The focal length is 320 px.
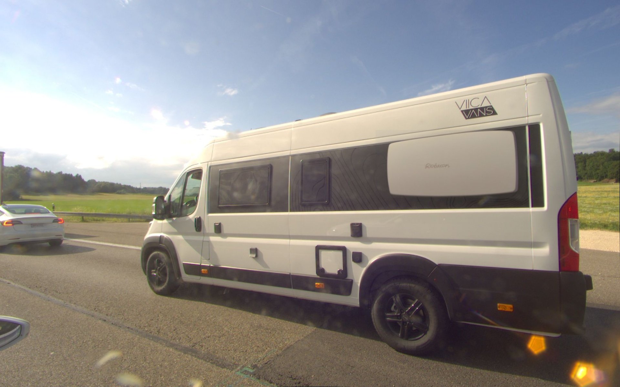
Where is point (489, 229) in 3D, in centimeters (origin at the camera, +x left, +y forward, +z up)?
(-153, 271, -24)

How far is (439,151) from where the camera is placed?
2.97m

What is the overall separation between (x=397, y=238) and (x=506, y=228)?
0.93m

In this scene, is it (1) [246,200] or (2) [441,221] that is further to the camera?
(1) [246,200]

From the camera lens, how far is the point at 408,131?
3142 millimetres

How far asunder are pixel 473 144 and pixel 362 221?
4.07ft

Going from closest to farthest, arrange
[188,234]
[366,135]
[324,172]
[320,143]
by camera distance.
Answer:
[366,135] < [320,143] < [324,172] < [188,234]

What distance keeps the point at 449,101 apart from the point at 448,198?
889mm

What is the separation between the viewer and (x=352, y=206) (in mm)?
3372

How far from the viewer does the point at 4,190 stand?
1637cm

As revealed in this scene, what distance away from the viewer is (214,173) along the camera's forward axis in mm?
4521

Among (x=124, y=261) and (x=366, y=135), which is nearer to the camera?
(x=366, y=135)

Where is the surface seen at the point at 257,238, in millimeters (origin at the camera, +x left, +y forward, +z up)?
(676, 4070, -485)

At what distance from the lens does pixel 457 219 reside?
283 centimetres

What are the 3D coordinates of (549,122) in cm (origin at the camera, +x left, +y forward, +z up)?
(-193, 256, 60)

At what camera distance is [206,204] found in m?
4.59

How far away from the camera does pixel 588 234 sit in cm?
240

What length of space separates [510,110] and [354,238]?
1800 mm

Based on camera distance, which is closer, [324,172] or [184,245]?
[324,172]

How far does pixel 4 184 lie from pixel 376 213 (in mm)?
21079

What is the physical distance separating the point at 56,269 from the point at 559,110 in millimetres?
9176

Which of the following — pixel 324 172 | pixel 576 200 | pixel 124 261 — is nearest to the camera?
pixel 576 200

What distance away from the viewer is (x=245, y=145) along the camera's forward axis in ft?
14.1
